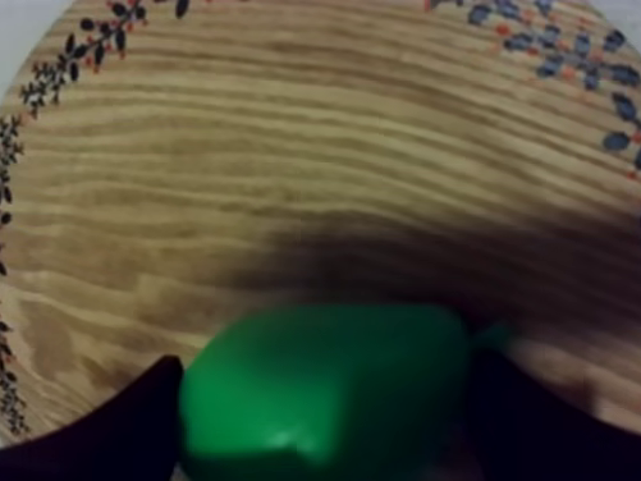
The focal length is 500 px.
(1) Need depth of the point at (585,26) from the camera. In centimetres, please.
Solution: It's roughly 12.4 centimetres from the lens.
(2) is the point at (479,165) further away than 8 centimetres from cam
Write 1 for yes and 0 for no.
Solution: 1
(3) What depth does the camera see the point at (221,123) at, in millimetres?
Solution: The depth is 167 millimetres.
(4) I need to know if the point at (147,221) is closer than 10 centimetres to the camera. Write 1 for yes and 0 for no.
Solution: 0
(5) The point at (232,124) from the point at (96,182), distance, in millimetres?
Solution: Somewhere around 66 millimetres.
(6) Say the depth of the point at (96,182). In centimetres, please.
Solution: I'd estimate 18.7 centimetres.
